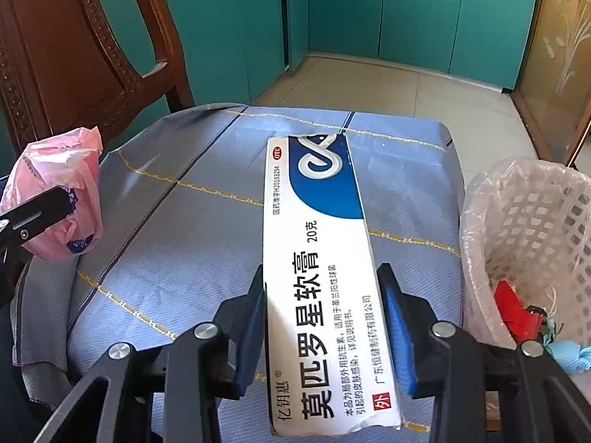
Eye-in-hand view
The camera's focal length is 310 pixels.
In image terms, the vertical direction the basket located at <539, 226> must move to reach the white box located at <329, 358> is down.
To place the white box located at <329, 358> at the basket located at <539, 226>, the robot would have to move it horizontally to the right in the image.
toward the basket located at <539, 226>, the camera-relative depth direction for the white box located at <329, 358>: farther
